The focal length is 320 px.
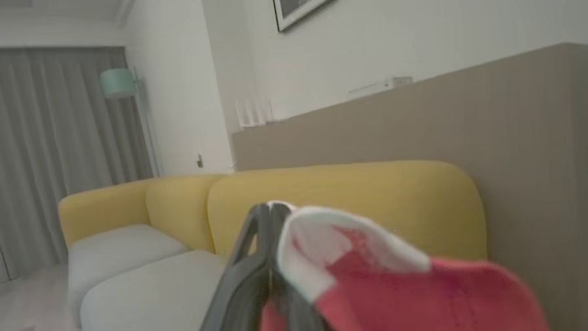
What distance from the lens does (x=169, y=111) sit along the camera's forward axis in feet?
8.397

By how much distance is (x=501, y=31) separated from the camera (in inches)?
39.59

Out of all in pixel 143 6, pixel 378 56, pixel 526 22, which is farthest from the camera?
pixel 143 6

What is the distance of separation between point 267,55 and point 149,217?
1.525 m

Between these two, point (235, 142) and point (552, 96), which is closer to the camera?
point (552, 96)

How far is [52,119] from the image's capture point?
9.368ft

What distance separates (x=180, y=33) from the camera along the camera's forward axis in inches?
83.91

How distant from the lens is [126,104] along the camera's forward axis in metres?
3.289

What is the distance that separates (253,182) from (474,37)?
88.2 cm

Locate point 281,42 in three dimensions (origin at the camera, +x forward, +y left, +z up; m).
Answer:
(1.797, 0.069, 0.670)

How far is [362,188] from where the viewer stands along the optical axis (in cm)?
80.1

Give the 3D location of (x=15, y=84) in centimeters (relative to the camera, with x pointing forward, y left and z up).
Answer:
(268.9, 251.4, 74.4)

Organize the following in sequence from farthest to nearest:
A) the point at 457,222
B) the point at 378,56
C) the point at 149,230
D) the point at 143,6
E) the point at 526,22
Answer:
the point at 143,6 > the point at 149,230 > the point at 378,56 > the point at 526,22 > the point at 457,222

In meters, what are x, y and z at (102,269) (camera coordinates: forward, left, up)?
(1.370, 0.879, -0.478)

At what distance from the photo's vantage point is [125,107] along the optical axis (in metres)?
3.279

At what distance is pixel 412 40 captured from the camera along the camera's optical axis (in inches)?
48.63

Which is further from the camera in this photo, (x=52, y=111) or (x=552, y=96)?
(x=52, y=111)

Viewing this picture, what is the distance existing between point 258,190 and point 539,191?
2.663ft

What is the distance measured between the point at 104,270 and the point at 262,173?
0.856 meters

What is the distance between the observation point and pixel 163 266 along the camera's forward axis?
1267 mm

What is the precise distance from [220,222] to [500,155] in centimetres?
107.5

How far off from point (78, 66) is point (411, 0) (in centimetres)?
315.4

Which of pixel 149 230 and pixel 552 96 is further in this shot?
pixel 149 230
